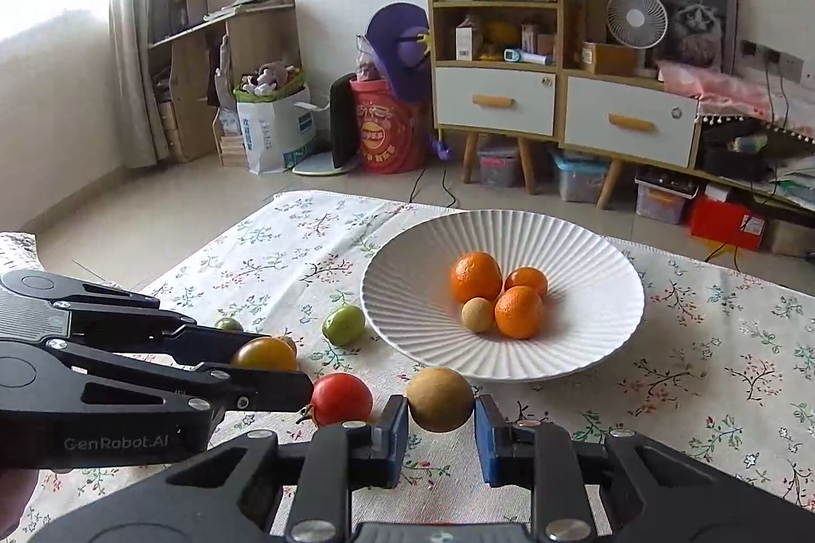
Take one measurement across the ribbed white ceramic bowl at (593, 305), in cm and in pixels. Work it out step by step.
Actual span ≈ 20.3 cm
Opposite edges: (361, 295), (643, 295)
Apparent span = 643 − 361 = 282 px
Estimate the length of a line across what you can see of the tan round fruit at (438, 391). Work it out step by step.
Actual span ≈ 2.2 cm
Opposite edges: (431, 367), (450, 431)
Apparent span = √((450 − 431)² + (431 − 367)²) = 67 px
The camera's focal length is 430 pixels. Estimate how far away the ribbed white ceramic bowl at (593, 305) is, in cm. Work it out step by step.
Distance = focal length × actual span / apparent span = 430 × 20.3 / 282 = 31.0 cm
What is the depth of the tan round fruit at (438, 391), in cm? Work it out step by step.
Distance = focal length × actual span / apparent span = 430 × 2.2 / 67 = 14.1 cm
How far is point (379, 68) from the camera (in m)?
1.24
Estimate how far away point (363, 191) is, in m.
1.35
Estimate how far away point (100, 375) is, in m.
0.10
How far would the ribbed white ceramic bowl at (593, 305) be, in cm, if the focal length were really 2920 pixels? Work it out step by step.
Distance = focal length × actual span / apparent span = 2920 × 20.3 / 282 = 210.2 cm
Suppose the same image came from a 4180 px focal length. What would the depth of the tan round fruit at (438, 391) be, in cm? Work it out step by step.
Distance = focal length × actual span / apparent span = 4180 × 2.2 / 67 = 137.3 cm
